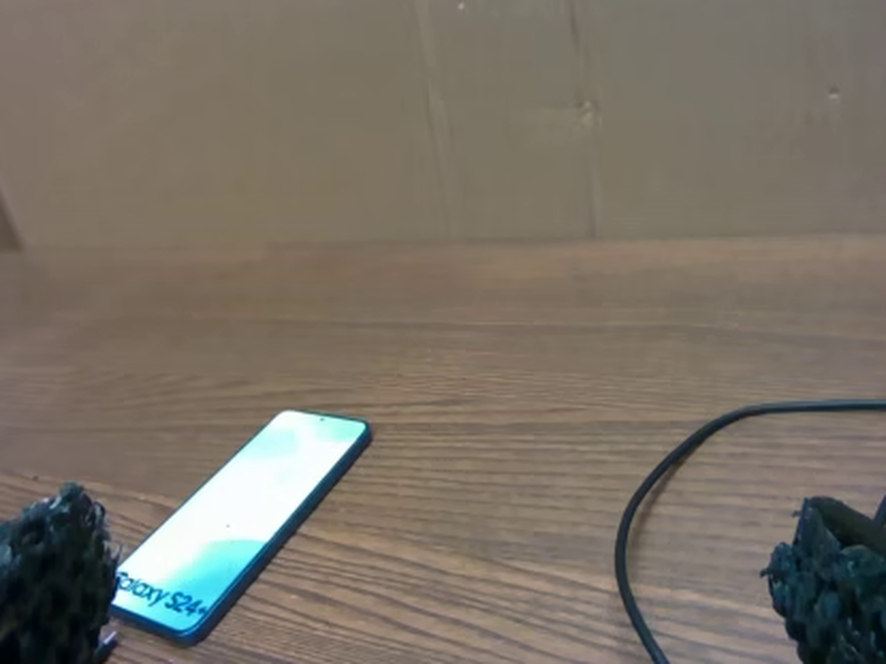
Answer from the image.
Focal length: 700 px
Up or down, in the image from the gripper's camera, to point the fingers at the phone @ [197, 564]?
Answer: Down
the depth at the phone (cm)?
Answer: Roughly 34.9 cm
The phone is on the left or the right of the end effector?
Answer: Left
